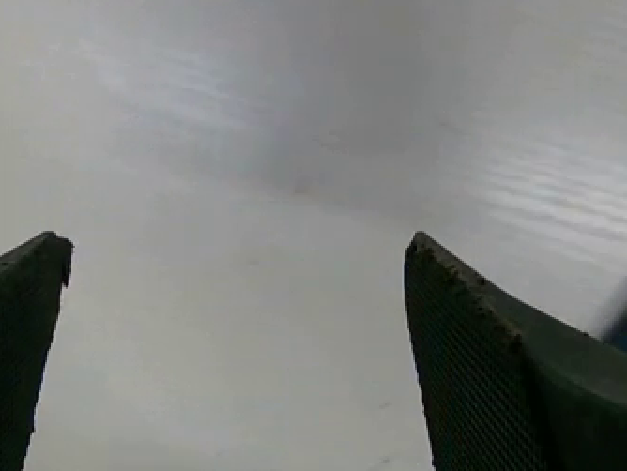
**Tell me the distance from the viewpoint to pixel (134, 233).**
About 27.8 cm

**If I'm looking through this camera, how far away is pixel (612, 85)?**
About 23.9 cm

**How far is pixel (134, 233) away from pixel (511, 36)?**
About 15.1 cm

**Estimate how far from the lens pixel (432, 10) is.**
About 22.6 cm

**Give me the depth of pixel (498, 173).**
About 25.9 cm

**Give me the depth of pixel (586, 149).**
About 25.3 cm

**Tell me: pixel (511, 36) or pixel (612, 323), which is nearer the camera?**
Pixel (511, 36)

